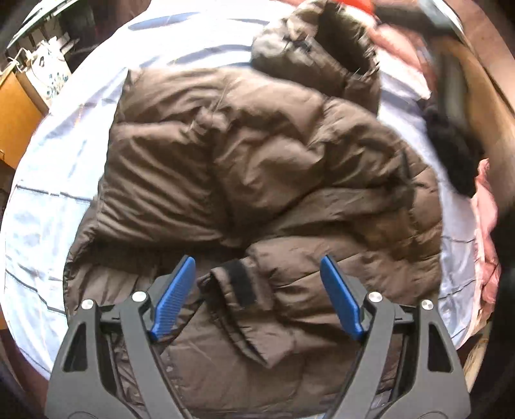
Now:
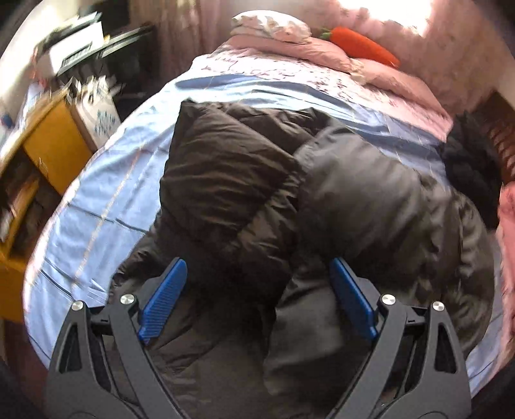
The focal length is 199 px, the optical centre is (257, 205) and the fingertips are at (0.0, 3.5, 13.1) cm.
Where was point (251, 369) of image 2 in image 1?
[226, 345]
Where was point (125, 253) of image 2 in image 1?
[73, 231]
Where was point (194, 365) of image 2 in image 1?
[170, 350]
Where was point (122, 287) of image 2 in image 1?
[77, 278]
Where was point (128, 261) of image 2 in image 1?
[76, 243]
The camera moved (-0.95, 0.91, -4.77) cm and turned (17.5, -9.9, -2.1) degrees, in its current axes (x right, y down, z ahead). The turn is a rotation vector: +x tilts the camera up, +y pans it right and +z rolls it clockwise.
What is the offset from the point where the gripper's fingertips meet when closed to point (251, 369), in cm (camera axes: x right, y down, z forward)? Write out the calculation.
Same point in image 1: (226, 345)
Lens distortion: too large to triangulate
Depth by eye ≈ 16.2 cm
Right of the camera ≈ -0.7 cm
Down from the camera ≈ 18.0 cm
Offset = (right, down, depth) - fingertips = (-0.7, 18.0, 16.2) - (0.0, 3.5, 13.1) = (-0.7, 14.5, 3.1) cm
Between the fingers? no
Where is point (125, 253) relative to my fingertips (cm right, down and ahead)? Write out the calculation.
Same point in image 1: (73, 231)
Lens distortion: too large to triangulate
Depth by eye ≈ 23.3 cm
Right of the camera ≈ -19.1 cm
Down from the camera ≈ 6.9 cm
Offset = (right, down, depth) - fingertips = (-19.1, 6.9, 23.3) - (0.0, 3.5, 13.1) = (-19.1, 3.4, 10.2) cm
Between the fingers? no
